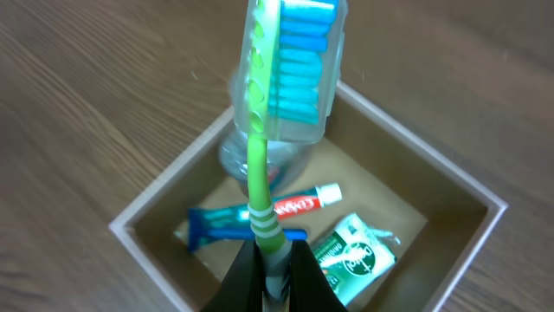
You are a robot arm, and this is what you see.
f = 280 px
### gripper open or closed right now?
It's closed, with the black fingertips pinched on the lower end of a green and white stick-like item.

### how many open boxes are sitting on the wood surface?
There is one open box.

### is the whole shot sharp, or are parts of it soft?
Parts of it are soft, with the wood surface looking blurry.

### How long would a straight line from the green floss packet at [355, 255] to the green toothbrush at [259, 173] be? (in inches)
7.6 inches

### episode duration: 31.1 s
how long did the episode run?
31.1 s

